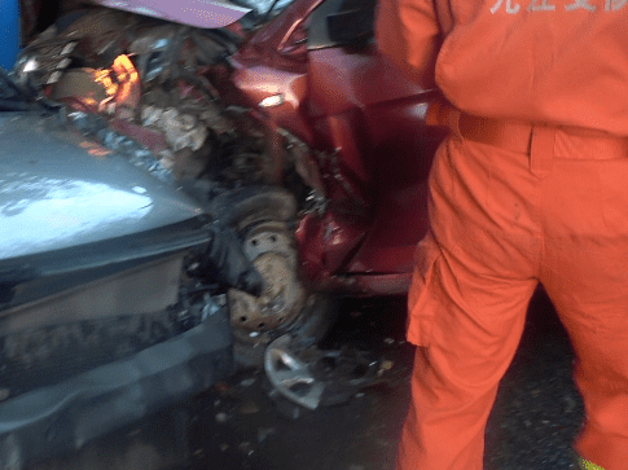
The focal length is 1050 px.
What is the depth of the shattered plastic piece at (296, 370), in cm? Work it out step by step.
Edge pixels: (269, 343), (316, 408)
Real size ≈ 25.7 cm
Size in the image = sqrt((316 - 269)^2 + (408 - 343)^2) = 80 px
Distance = focal length * real size / size in the image = 1050 * 25.7 / 80 = 337.3 cm
